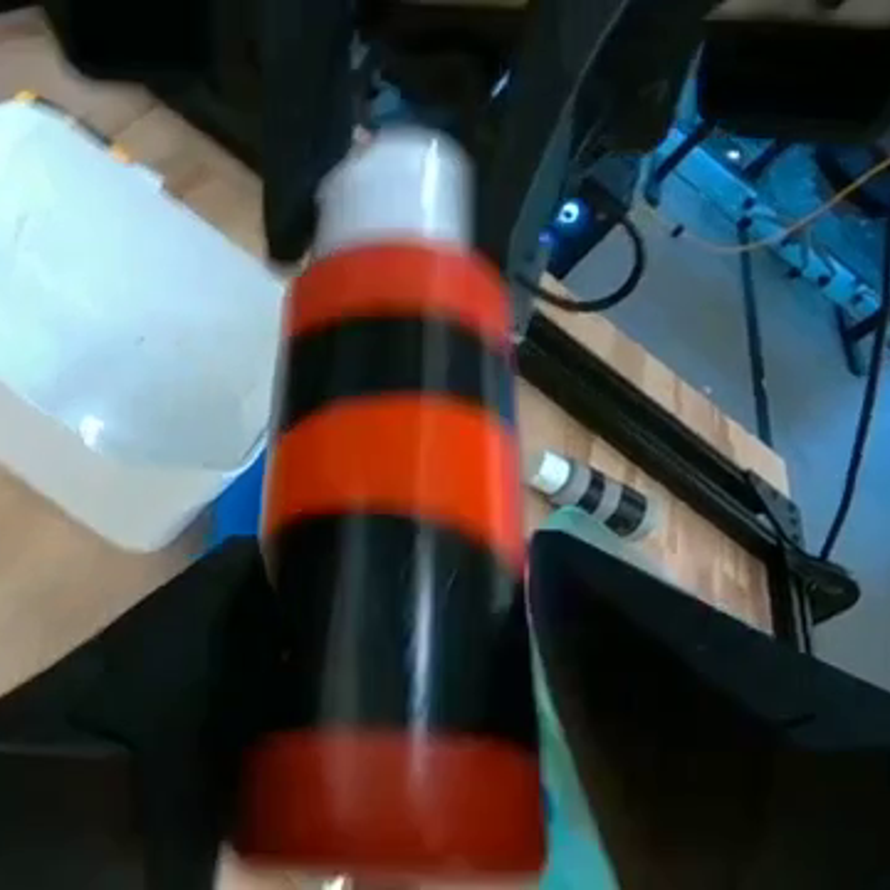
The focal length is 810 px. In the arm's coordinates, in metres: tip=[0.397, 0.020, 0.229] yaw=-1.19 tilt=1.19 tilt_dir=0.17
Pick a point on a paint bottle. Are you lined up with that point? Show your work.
Paint bottle: at (394, 792)
Going straight down, the gripper lands at: (415, 576)
Gap right in the image ≈ -0.010 m
Gap up in the image ≈ -0.034 m
Image right, in the arm's axes = (cos(yaw), sin(yaw)) = (cos(-1.19), sin(-1.19)) = (0.372, -0.928)
Image up, in the arm's axes = (-sin(yaw), cos(yaw)) = (0.928, 0.372)
Move = gap right × image right + gap up × image up = -0.010 × (0.372, -0.928) + (-0.034) × (0.928, 0.372) = (-0.035, -0.003) m
Target = tip + move = (0.397, 0.020) + (-0.035, -0.003) = (0.362, 0.017) m
Length of the move = √((-0.035)² + (-0.003)²) = 0.035 m
Lined up (within 0.02 m)? 0.035 ≥ 0.02, so no
